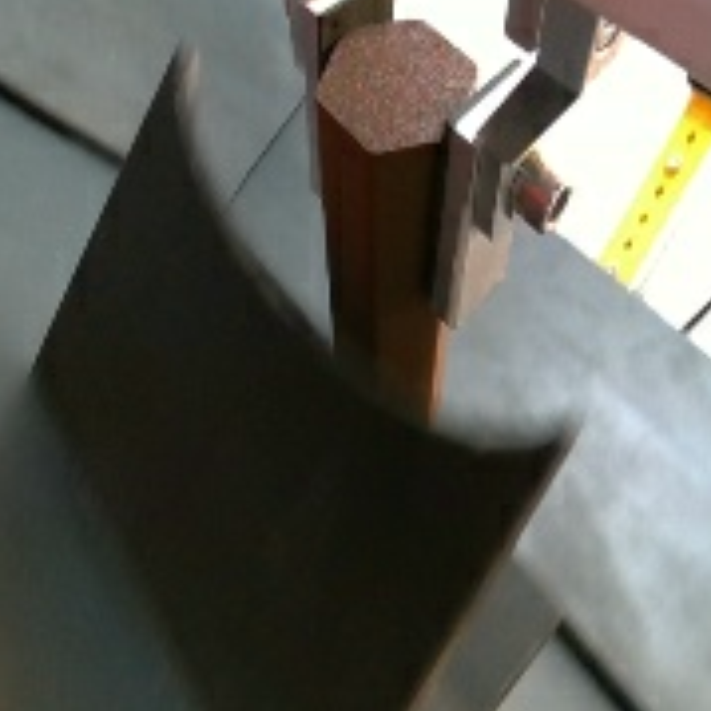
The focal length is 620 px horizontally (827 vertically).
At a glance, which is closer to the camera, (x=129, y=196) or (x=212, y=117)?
(x=129, y=196)

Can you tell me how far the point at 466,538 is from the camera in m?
0.100

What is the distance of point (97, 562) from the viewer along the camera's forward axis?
13.2 cm

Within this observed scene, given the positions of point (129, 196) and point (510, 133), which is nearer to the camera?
point (510, 133)

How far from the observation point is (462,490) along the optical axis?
10.1cm

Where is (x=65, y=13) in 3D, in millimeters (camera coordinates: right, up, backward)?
(-168, 149, -358)

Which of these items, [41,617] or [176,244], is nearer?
[41,617]

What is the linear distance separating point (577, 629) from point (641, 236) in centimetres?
29.1

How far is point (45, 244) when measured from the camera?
23.2 centimetres

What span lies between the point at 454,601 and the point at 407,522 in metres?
0.013

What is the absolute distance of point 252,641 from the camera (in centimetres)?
11.8

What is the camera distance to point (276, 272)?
1.407 feet

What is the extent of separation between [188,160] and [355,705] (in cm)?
9.7

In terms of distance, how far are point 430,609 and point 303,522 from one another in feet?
0.090

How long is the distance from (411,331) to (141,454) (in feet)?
0.212

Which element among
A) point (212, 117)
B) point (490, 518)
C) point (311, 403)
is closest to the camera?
point (490, 518)

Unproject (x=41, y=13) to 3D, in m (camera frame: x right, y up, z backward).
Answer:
(-0.175, 0.143, -0.345)

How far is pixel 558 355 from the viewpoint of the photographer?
39.6 cm

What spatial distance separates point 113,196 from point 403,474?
10.0 centimetres

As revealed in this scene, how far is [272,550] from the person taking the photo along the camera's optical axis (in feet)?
0.390

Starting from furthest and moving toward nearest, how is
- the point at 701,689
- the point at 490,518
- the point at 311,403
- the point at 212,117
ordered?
the point at 212,117 > the point at 701,689 > the point at 311,403 > the point at 490,518

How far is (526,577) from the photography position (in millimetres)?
190

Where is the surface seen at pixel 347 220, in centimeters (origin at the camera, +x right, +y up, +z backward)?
(-0.2, 2.0, -12.6)
